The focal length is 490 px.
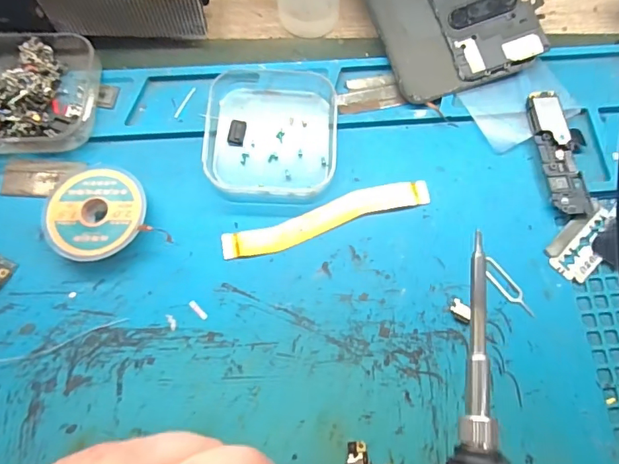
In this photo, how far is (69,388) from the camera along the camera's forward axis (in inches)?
8.29

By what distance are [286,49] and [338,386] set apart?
18.3 centimetres

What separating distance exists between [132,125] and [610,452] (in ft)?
0.869

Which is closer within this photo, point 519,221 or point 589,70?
point 519,221

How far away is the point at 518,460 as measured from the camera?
199mm

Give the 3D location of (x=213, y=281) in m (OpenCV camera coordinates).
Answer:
(-0.044, 0.022, 0.225)

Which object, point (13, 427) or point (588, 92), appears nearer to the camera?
point (13, 427)

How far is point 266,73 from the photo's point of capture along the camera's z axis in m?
0.259

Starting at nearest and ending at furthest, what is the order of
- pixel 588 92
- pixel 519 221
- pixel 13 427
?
pixel 13 427 → pixel 519 221 → pixel 588 92

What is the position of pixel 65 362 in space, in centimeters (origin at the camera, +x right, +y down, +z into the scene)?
(-10.4, 5.6, 21.4)

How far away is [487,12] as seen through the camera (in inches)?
10.02

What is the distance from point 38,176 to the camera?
0.796ft

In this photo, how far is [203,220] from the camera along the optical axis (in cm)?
23.5

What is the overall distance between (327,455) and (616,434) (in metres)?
0.122

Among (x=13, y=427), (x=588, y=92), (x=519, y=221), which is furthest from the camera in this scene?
(x=588, y=92)

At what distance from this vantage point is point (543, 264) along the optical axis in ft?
0.740

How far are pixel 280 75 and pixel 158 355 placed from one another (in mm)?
152

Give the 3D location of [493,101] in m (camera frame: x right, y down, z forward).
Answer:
(0.097, -0.069, 0.252)

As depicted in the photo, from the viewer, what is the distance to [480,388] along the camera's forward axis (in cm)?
16.3

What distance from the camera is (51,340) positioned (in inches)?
8.55

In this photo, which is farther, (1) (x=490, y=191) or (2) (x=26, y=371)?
(1) (x=490, y=191)

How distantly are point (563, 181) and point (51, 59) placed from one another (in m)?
0.263

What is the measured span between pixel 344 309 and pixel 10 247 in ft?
0.516
